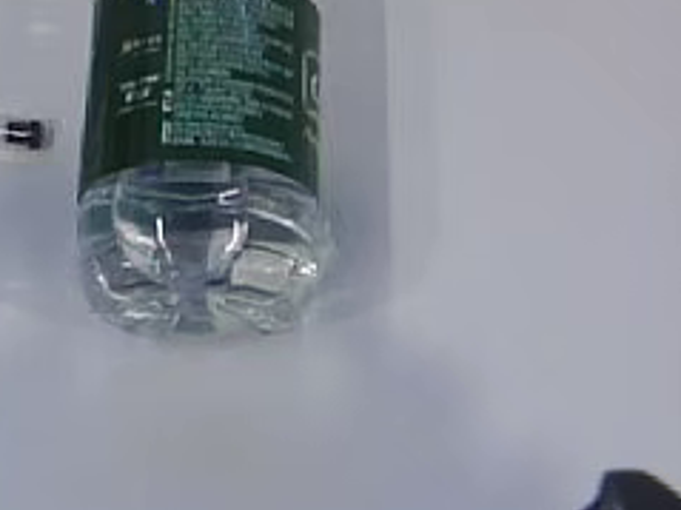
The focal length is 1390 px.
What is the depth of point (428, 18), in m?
0.393
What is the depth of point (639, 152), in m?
0.370
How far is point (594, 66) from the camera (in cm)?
38.1
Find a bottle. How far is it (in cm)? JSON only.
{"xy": [198, 206], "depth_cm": 32.5}
